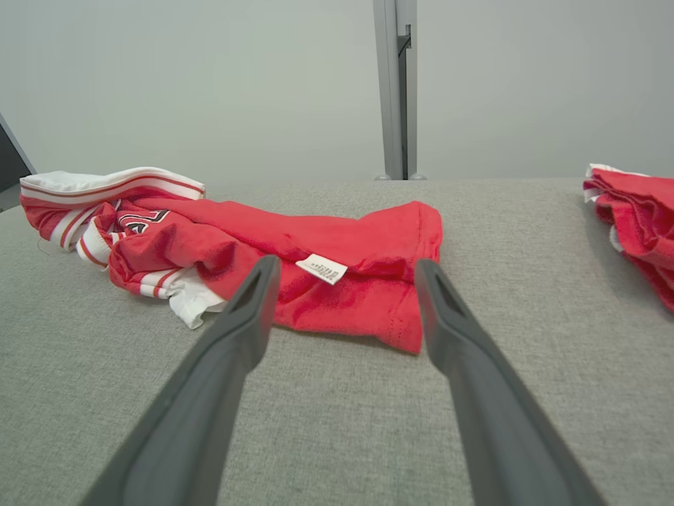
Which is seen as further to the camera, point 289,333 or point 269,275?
point 289,333

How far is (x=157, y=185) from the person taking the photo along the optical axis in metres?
0.339

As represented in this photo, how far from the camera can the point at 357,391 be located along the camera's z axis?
0.177 m

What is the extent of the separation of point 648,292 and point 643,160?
1.740ft

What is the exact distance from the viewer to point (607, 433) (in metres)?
0.144

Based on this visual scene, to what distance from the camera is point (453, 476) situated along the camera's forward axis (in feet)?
0.463

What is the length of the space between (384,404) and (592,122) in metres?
0.632

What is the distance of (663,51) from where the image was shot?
0.468 m

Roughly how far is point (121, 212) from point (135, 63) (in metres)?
0.556

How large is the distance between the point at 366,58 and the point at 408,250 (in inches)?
19.91

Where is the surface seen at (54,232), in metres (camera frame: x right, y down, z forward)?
(-0.266, -0.019, 0.329)

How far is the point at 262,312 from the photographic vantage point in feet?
0.287

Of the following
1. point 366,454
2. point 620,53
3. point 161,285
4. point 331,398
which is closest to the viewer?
point 366,454

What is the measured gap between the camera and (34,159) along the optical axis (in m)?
0.930

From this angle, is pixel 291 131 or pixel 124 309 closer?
pixel 124 309

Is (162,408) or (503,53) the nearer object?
(162,408)

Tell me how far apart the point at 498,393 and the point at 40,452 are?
23.0 cm

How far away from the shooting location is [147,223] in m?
0.274

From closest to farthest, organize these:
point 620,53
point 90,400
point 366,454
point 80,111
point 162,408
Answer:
point 162,408, point 366,454, point 90,400, point 620,53, point 80,111

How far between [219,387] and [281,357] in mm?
139

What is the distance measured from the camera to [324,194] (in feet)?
1.287

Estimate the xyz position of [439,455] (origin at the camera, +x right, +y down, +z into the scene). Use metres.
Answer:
(0.045, 0.088, 0.148)

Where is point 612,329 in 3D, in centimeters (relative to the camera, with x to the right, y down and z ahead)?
(15.5, 4.3, 18.4)
